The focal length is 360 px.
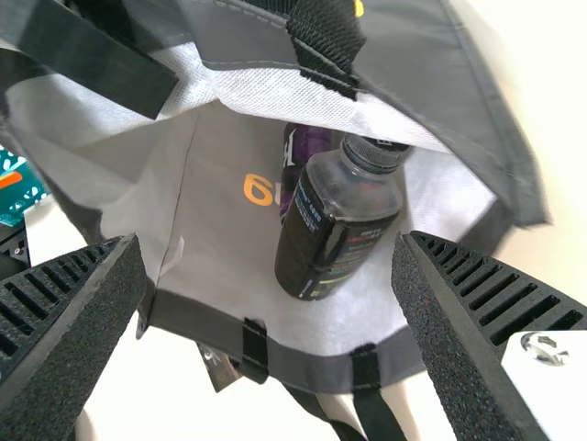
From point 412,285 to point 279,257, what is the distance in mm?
222

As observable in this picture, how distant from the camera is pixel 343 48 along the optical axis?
0.432ft

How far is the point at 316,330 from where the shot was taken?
0.320 metres

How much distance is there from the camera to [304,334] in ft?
1.018

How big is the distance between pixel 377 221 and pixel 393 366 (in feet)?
0.335

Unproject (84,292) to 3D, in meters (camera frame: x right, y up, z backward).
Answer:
(-0.049, -0.017, -0.084)

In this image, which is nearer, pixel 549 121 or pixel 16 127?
pixel 16 127

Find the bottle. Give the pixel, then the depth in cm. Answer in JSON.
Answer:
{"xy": [335, 231], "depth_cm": 24.3}

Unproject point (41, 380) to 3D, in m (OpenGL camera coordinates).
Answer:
(-0.045, -0.029, -0.064)

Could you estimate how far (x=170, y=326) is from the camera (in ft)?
0.700

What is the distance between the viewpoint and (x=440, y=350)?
0.079m

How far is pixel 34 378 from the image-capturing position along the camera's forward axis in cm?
6.2

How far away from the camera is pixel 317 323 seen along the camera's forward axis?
0.322 m

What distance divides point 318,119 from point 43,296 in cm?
12.6

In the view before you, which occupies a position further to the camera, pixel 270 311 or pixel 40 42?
pixel 270 311

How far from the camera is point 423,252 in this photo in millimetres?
100

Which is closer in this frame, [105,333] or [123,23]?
[105,333]

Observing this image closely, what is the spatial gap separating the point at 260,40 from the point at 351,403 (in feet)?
0.907
